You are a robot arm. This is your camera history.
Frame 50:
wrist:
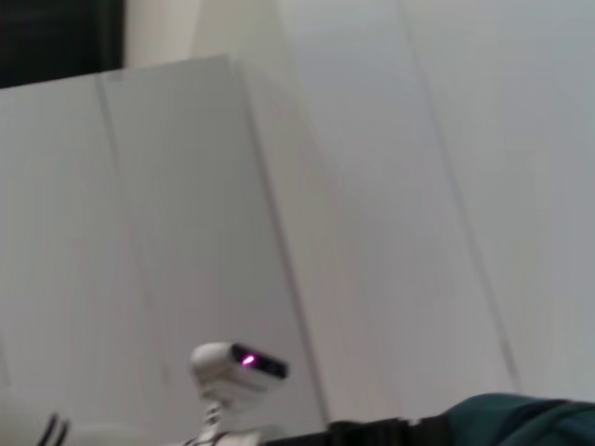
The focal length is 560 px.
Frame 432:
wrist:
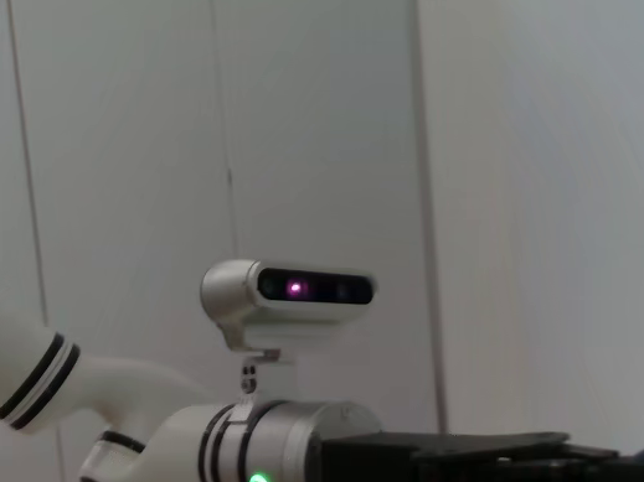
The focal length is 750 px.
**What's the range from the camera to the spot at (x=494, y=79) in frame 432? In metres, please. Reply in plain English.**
As far as I can tell, the spot at (x=494, y=79) in frame 432 is 1.1 m from the camera.

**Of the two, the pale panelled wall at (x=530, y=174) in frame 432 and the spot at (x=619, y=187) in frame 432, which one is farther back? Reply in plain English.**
Comparing how far the pale panelled wall at (x=530, y=174) in frame 432 and the spot at (x=619, y=187) in frame 432 are from the camera, the farther is the pale panelled wall at (x=530, y=174) in frame 432.

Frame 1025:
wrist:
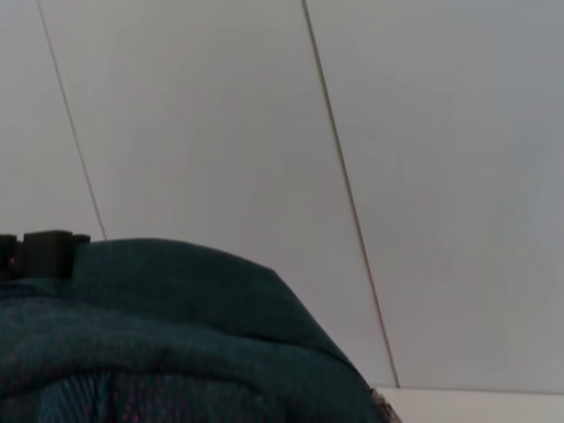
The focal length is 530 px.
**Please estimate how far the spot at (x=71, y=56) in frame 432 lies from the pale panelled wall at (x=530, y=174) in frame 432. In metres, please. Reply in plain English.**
Measured point to point, the spot at (x=71, y=56) in frame 432 and the pale panelled wall at (x=530, y=174) in frame 432 are 0.9 m apart.

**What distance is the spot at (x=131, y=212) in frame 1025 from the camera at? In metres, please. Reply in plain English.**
The estimated depth of the spot at (x=131, y=212) in frame 1025 from the camera is 0.7 m.

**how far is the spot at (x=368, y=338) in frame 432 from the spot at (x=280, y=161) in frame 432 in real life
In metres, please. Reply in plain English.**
The real-world distance between the spot at (x=280, y=161) in frame 432 and the spot at (x=368, y=338) in frame 432 is approximately 0.4 m.

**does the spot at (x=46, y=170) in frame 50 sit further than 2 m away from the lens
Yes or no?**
no

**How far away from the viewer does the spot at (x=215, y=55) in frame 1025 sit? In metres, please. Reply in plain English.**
In camera coordinates, the spot at (x=215, y=55) in frame 1025 has a depth of 0.6 m.

